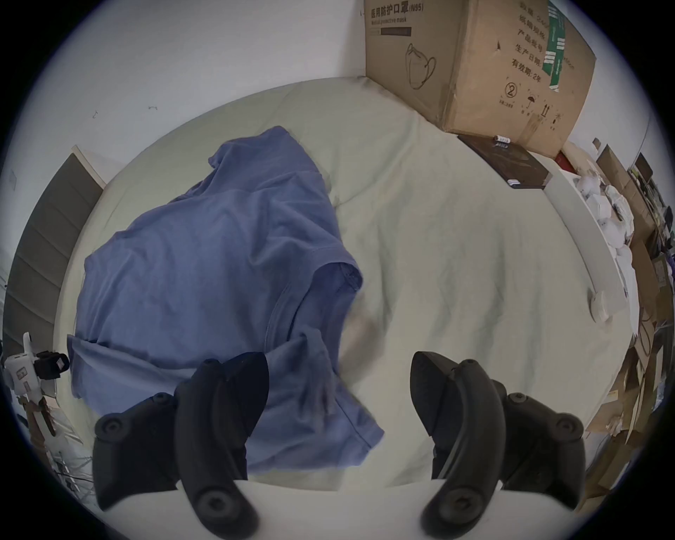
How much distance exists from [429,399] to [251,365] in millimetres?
89

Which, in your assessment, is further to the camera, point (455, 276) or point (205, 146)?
point (205, 146)

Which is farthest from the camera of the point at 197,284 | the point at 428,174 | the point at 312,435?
the point at 428,174

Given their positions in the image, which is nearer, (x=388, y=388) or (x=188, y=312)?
(x=388, y=388)

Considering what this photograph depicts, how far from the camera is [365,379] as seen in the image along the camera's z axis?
137 mm

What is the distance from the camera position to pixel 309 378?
0.441 feet

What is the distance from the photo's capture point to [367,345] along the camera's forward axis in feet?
0.487

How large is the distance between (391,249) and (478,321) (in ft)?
0.351

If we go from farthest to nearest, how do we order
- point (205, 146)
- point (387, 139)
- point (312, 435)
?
point (205, 146) → point (387, 139) → point (312, 435)

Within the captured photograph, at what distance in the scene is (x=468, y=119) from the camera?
269 mm

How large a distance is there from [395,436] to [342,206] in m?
0.221

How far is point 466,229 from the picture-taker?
0.189m

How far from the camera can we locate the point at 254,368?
3.32 inches

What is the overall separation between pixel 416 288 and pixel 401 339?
4.6cm

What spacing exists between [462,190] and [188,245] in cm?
35.3

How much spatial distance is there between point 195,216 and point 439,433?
1.023 feet

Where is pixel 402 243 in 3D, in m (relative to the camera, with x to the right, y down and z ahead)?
(0.063, -0.026, 0.185)

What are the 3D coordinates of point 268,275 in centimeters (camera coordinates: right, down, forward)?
(-6.0, 0.5, 16.6)

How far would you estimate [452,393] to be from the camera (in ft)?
0.202

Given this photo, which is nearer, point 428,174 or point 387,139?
point 428,174

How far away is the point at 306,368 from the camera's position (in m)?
0.138

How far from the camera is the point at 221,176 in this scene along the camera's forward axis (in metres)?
0.236

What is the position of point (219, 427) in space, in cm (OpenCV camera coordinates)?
(-4.1, 5.5, 4.7)
